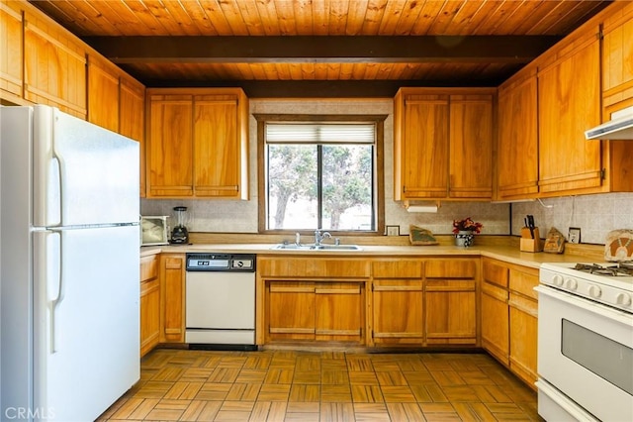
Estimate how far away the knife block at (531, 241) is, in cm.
289.5
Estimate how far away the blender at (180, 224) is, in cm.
351.2
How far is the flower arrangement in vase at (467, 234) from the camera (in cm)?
341.4
